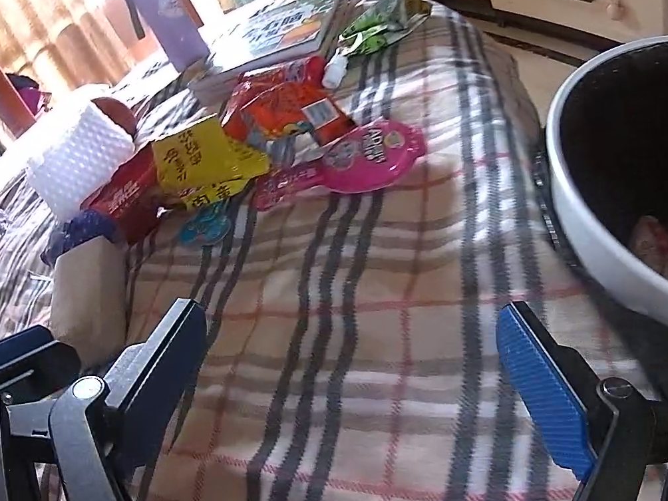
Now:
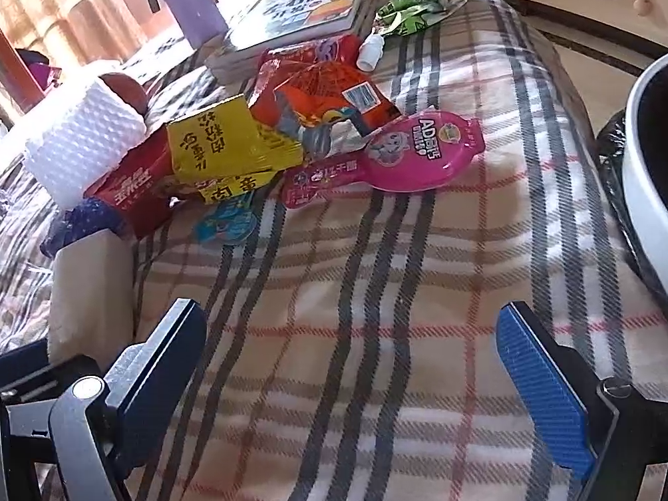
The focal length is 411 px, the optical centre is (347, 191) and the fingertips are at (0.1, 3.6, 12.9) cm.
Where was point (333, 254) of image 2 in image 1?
[295, 248]
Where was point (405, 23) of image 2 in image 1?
[367, 43]
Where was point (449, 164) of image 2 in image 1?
[394, 166]
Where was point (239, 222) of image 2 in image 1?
[215, 225]
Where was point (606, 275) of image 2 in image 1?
[526, 253]
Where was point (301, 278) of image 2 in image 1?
[268, 270]
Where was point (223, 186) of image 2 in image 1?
[201, 194]
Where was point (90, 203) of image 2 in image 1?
[86, 215]
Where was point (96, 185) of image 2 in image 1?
[91, 197]
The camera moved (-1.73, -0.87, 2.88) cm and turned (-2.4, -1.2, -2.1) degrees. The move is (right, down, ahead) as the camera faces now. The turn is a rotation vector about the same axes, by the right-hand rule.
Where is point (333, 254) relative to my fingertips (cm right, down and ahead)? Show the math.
Match in image 1: (295, 248)
Lens distortion: small
Without the rotation = (295, 248) rotated by (2.4, 1.2, 2.1) degrees = (302, 229)
Shift in x = 302 − 333 = -31 px
Pixels from centre = 302 − 347 = -45 px
Depth = (focal length × move right − pixels from centre × move ahead) / shift = (411 × (-1.73) − (-45) × 2.88) / (-31) = (-711.03 − (-129.6)) / (-31) = -581.43 / (-31) = 18.8 cm
Right of the camera = (x − centre x) × depth / focal length = (333 − 347) × 18.8 / 411 = -0.6 cm
Down from the camera = (y − centre y) × depth / focal length = (254 − 191) × 18.8 / 411 = 2.9 cm
Offset = (right, down, depth) − fingertips = (-0.6, 2.9, 18.8) − (0.1, 3.6, 12.9) = (-0.7, -0.7, 5.9) cm
Between the fingers? no
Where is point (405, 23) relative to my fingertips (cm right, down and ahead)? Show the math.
Match in image 1: (367, 43)
Lens distortion: too large to triangulate
Depth ≈ 30.8 cm
Right of the camera ≈ 4.7 cm
Down from the camera ≈ -13.5 cm
Offset = (right, down, depth) − fingertips = (4.7, -13.5, 30.8) − (0.1, 3.6, 12.9) = (4.6, -17.1, 17.9) cm
Between the fingers? no
